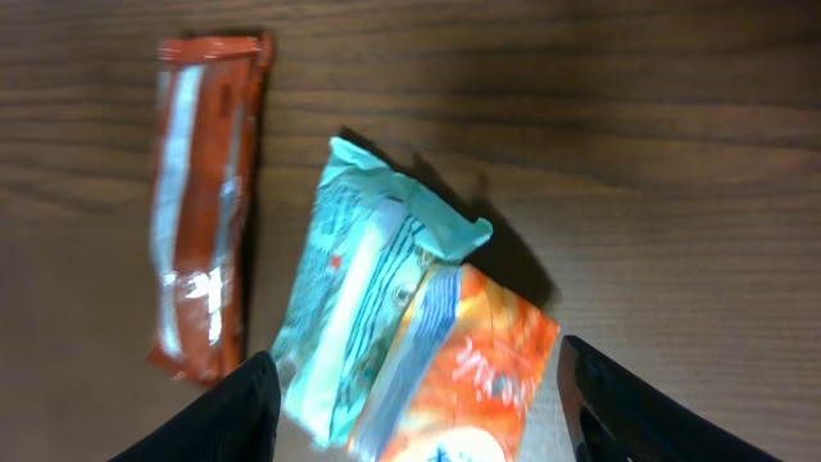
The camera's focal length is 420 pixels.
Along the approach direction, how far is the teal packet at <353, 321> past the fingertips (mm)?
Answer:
55 millimetres
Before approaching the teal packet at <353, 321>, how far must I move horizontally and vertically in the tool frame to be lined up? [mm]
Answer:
left 20 millimetres; down 25 millimetres
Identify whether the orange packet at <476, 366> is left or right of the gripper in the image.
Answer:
right
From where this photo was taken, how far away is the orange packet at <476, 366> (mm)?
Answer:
134 millimetres
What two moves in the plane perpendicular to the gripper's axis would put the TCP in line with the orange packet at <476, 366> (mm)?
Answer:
right 22 millimetres; down 24 millimetres
